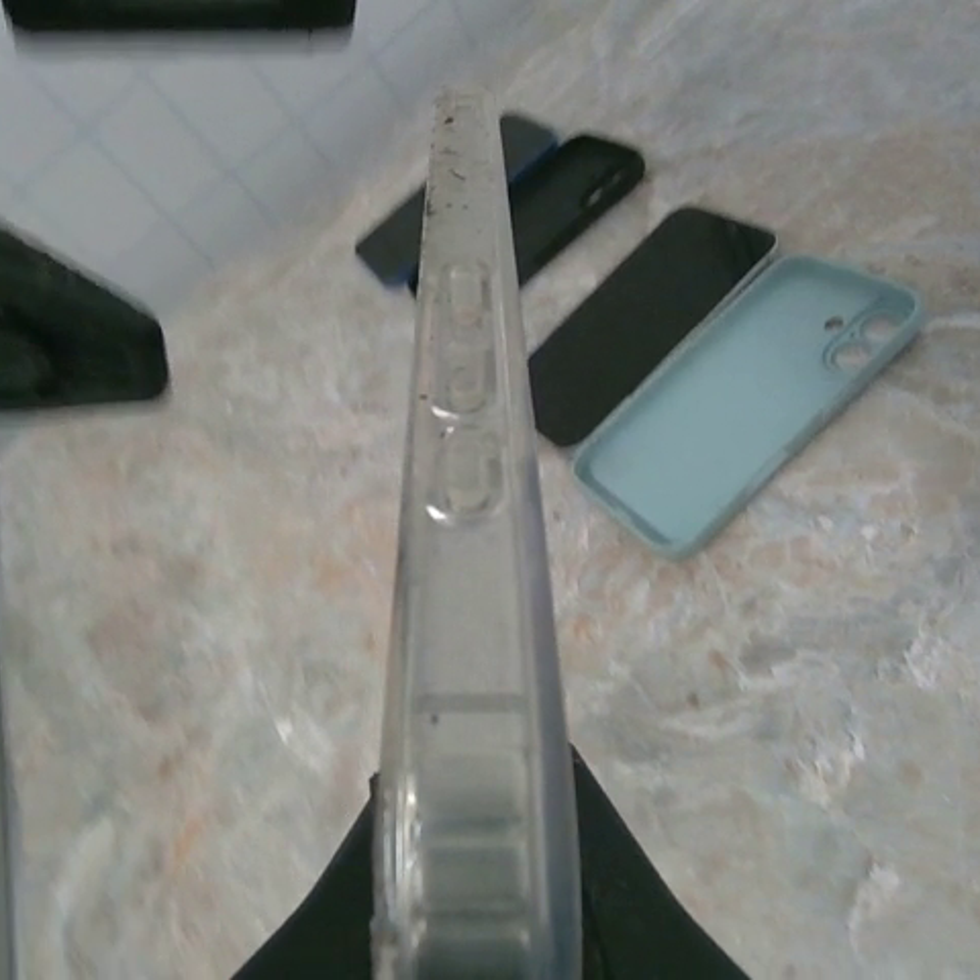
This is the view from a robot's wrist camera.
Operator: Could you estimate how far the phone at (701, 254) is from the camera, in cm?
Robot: 39.0
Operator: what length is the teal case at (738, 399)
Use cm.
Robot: 15.0
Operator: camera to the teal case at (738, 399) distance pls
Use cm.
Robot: 34.5
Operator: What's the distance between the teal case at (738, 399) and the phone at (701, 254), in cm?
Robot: 8.9
